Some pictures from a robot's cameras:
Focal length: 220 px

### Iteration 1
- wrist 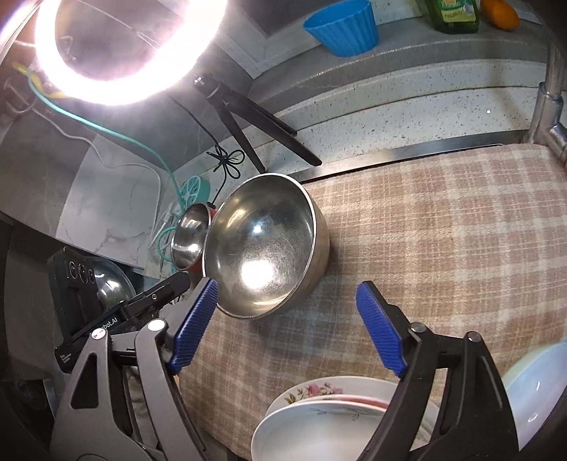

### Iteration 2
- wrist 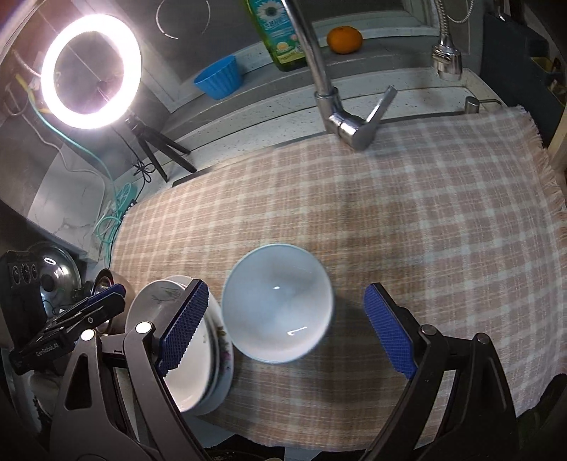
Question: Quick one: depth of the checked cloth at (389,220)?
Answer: About 226 millimetres

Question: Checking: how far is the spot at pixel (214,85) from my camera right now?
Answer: About 379 millimetres

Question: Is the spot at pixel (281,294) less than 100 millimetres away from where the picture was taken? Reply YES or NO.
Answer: NO

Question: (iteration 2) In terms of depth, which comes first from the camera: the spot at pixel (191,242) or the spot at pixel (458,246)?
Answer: The spot at pixel (458,246)

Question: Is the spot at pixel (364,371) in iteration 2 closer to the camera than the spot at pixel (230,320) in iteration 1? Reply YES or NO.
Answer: YES

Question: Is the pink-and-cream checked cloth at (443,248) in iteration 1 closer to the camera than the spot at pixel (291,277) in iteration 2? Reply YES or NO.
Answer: YES

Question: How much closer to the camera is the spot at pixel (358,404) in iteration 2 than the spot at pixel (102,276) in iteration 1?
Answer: 335 millimetres

